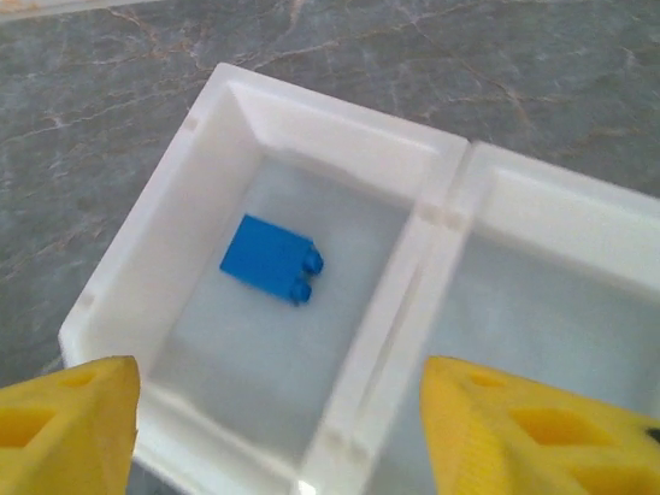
Query: In this image, how far are the gripper's fingertips from the tray at x=148, y=218?
A. 16.0 inches
B. 28.4 inches
C. 9.0 inches
D. 5.1 inches
Result: D
Query: What is the projected distance from the fingertips to the blue lego at x=272, y=260 along the approach direction?
A. 27.8 inches
B. 8.8 inches
C. 15.7 inches
D. 5.0 inches
Result: D
Query: Does the extended centerline of the gripper come within 1.1 inches of the blue lego at x=272, y=260?
A. Yes
B. No
Result: B
